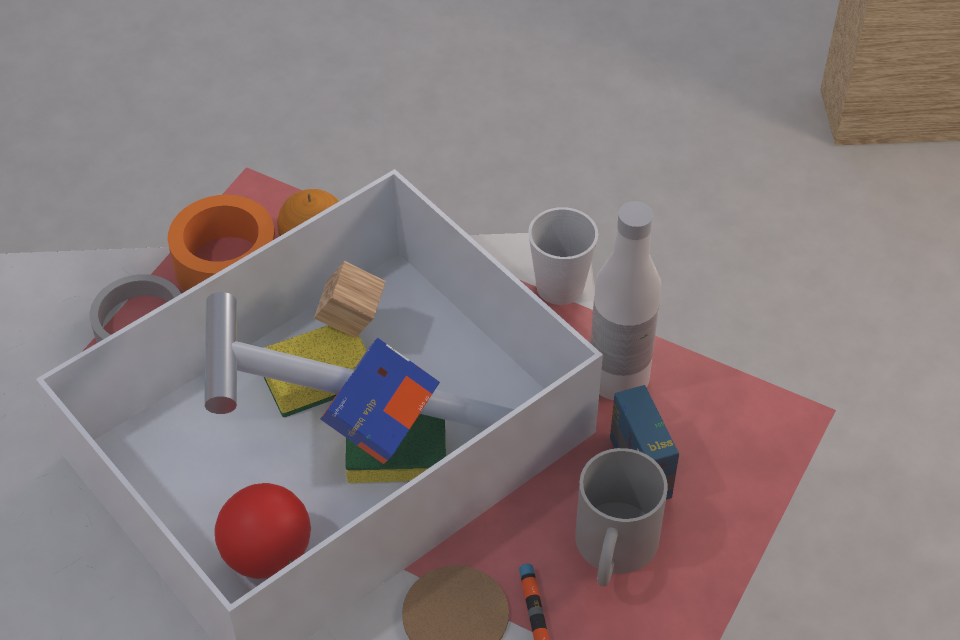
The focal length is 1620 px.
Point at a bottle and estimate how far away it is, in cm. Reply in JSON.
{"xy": [627, 304], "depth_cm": 144.7}
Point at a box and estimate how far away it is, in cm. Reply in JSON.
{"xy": [380, 401], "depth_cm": 142.6}
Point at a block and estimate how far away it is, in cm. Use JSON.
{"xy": [349, 299], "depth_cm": 151.7}
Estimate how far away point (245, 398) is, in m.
1.555
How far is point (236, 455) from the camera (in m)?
1.514
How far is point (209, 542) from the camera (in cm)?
145.4
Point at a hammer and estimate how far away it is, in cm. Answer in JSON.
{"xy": [300, 371], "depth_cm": 141.4}
